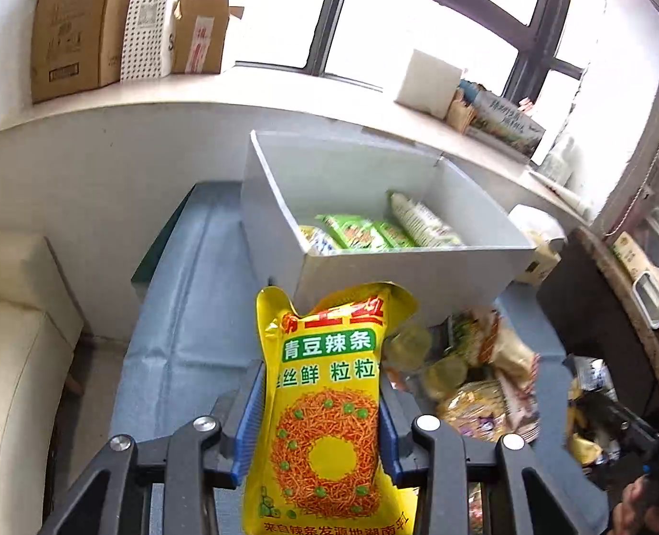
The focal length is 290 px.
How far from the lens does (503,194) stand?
0.497 metres

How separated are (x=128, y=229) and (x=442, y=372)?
1.823 feet

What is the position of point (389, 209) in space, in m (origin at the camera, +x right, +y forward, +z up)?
(0.092, 0.439, 0.089)

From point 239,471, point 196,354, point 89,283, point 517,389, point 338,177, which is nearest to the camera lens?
point 239,471

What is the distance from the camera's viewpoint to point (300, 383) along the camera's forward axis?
0.327 feet

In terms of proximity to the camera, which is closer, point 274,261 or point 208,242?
point 274,261

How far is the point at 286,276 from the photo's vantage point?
0.202 metres

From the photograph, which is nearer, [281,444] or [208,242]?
[281,444]

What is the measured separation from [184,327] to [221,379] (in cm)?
6.2

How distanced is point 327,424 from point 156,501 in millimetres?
167

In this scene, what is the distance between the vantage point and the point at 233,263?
1.020 feet

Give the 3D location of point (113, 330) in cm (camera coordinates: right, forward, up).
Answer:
(-62.3, 66.6, -16.9)

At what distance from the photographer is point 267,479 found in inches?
3.01

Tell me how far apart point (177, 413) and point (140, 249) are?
1.409ft

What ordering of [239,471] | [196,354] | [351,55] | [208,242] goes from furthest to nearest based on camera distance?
[351,55], [208,242], [196,354], [239,471]

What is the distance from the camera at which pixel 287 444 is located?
0.274 feet

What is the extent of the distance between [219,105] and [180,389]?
362mm

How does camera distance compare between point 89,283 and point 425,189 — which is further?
point 89,283

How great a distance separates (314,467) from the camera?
7.6 centimetres

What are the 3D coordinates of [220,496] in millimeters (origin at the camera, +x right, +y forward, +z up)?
(-75, 148, -158)

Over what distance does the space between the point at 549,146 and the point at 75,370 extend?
170.0 cm

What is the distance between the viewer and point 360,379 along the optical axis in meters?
0.097

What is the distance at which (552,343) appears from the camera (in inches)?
14.31
